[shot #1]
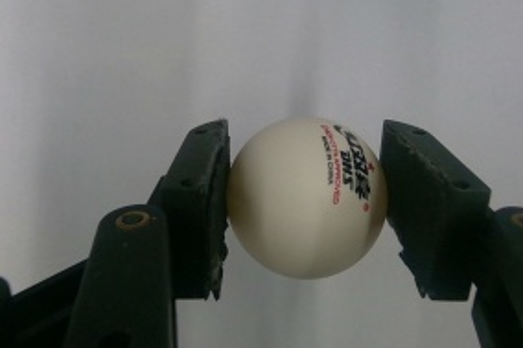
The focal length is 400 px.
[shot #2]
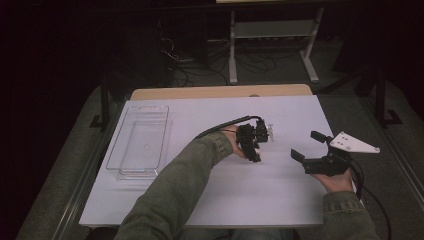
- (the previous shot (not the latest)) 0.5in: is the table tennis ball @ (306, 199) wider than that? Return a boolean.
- true
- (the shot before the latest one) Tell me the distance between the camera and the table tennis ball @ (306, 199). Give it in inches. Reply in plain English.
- That's 2.9in.
